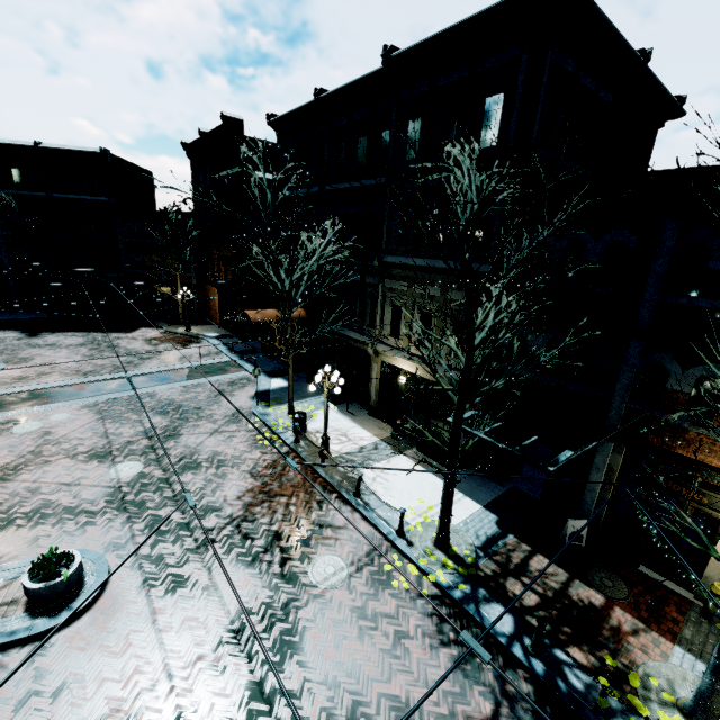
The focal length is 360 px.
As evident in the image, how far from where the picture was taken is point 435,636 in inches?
308

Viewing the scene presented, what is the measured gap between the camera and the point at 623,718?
6.49 metres

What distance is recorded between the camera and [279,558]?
31.1ft

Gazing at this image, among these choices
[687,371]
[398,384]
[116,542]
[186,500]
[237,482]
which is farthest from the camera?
[398,384]

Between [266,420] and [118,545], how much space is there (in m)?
7.41

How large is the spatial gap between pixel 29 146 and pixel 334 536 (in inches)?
1608

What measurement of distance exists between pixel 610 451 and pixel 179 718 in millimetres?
11156

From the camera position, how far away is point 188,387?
1964 cm

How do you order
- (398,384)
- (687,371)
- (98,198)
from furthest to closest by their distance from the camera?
(98,198) > (398,384) > (687,371)

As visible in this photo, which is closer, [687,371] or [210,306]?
[687,371]

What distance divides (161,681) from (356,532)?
5285 millimetres

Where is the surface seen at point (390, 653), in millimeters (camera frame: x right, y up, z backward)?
(639, -6055, -7438)

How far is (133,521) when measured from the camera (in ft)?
34.1

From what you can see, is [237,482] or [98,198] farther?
[98,198]

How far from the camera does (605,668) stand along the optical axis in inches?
287

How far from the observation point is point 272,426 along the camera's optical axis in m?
15.8

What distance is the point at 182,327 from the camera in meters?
31.4

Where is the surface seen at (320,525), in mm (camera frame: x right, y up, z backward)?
(-1181, -4908, -10648)

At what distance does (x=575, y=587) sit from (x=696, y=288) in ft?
25.4

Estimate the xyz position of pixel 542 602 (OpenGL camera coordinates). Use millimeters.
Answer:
(4364, -5787, -8594)

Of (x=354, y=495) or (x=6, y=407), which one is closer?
(x=354, y=495)

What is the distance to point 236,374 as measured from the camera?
21984mm

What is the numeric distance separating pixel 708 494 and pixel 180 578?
42.0 ft
